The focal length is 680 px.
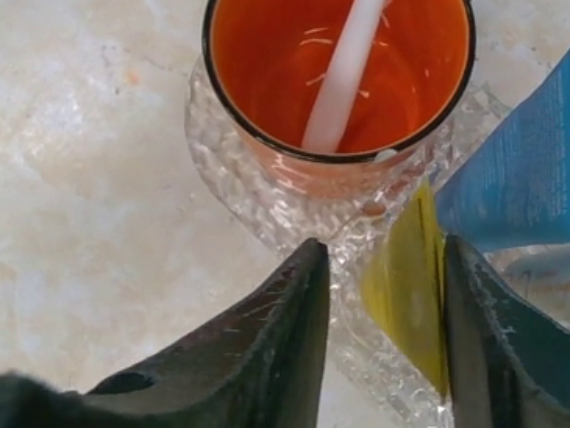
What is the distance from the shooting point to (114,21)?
314 millimetres

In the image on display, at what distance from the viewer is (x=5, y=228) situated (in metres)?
0.30

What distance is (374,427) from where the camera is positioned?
28.2 cm

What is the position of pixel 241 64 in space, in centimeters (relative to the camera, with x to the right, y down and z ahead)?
(-1.5, -5.3, 24.3)

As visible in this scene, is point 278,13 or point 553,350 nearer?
point 553,350

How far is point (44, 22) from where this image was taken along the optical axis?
315 millimetres

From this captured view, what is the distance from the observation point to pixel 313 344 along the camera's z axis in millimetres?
125

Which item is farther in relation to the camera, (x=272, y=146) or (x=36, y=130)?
(x=36, y=130)

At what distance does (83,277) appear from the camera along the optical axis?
297mm

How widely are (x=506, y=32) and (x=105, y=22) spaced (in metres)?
0.18

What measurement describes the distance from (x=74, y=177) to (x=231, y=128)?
6.8cm

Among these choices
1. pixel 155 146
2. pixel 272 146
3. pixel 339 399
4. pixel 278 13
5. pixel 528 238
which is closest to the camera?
pixel 528 238

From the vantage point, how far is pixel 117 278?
11.65 inches

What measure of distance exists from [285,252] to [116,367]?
0.263 ft

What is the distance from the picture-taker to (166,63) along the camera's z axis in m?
0.31

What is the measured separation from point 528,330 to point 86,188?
0.796ft

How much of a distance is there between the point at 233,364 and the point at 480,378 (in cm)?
3.6

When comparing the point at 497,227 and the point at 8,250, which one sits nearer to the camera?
the point at 497,227

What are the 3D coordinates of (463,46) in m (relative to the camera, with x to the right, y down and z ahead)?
(0.059, -0.055, 0.214)

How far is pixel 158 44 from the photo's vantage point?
311mm

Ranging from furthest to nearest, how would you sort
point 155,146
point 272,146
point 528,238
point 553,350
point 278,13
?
1. point 155,146
2. point 278,13
3. point 272,146
4. point 528,238
5. point 553,350

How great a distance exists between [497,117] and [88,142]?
181 millimetres

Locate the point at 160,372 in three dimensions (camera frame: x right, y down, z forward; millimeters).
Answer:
(-14, 18, 83)
